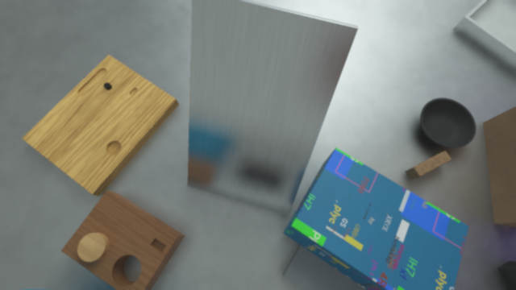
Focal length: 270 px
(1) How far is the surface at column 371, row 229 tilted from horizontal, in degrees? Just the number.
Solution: 10
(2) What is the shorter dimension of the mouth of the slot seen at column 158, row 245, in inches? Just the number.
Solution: 0.4
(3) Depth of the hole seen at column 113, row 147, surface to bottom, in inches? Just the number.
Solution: 0.3
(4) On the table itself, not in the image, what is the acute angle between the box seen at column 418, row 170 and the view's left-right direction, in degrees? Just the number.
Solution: 26
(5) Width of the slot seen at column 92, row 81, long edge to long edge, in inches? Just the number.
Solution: 0.6
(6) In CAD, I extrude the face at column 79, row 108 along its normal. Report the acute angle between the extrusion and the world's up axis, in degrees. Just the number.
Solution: 0
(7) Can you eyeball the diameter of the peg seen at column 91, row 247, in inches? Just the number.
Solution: 1.2
